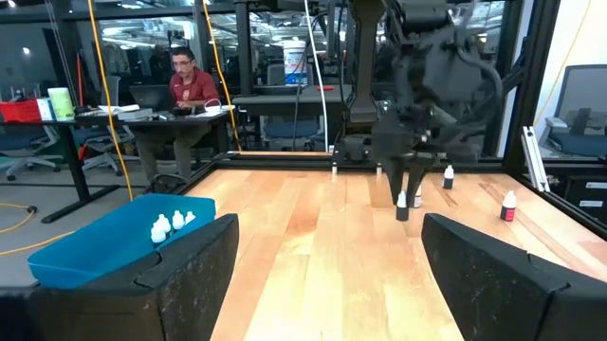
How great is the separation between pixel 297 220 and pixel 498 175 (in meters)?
0.49

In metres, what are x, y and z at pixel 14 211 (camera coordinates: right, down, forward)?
(-2.186, 0.288, 2.279)

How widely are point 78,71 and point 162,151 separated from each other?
178.6 cm

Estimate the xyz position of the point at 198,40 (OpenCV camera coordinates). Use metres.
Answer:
(-1.029, -1.277, 2.924)

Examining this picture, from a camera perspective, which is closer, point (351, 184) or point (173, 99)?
point (351, 184)

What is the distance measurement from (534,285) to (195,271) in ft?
0.24

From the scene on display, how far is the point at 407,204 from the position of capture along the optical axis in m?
0.46

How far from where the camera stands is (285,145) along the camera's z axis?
242.3 cm

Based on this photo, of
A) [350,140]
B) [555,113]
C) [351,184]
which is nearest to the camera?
[351,184]

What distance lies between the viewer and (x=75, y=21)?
10.289ft

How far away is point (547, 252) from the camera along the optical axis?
0.41 metres

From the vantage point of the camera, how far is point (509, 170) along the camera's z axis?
70.1cm

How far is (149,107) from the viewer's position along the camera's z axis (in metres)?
2.16

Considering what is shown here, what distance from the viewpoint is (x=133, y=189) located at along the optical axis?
2530 mm

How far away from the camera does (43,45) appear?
3288mm

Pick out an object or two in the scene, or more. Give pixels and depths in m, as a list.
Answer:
- teal tray [103,241]: 0.415 m
- table [322,227]: 0.494 m

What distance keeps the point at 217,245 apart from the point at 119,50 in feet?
12.86

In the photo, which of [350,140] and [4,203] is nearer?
[350,140]
